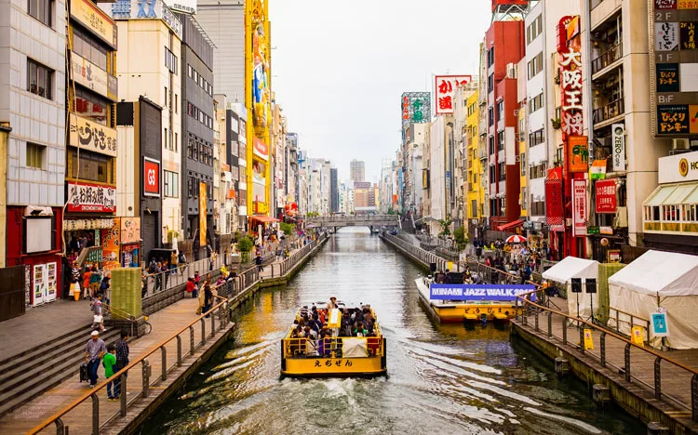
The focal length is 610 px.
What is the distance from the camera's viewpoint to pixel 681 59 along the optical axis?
30219mm

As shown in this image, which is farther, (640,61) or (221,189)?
(221,189)

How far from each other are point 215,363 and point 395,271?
151 ft

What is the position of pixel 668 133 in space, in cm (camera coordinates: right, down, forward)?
(1601, -422, 3050)

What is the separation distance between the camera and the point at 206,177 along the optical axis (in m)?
69.2

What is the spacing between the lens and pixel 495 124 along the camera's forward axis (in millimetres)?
74438

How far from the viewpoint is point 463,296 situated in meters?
34.6

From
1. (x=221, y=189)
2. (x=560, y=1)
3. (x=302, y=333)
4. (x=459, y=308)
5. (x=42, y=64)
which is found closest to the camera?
(x=302, y=333)

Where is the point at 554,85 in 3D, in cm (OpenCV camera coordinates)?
(1813, -1163, 5381)

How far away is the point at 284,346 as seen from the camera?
75.5 ft

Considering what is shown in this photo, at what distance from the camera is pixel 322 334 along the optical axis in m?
23.5

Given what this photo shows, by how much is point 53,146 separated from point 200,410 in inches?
691

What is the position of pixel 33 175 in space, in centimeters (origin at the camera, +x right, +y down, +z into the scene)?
(-1458, -195, 2811)

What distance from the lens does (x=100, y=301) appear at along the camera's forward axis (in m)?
26.2

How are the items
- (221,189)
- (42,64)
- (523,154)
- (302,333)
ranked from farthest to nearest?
(221,189) > (523,154) > (42,64) > (302,333)

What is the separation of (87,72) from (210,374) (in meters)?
22.4

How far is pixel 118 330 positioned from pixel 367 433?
42.2ft

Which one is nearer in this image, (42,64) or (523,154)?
(42,64)

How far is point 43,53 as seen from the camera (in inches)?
1143

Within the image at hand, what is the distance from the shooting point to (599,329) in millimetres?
20312

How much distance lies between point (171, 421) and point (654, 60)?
91.3 feet

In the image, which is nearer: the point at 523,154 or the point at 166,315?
the point at 166,315

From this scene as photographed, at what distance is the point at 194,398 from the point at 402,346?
461 inches
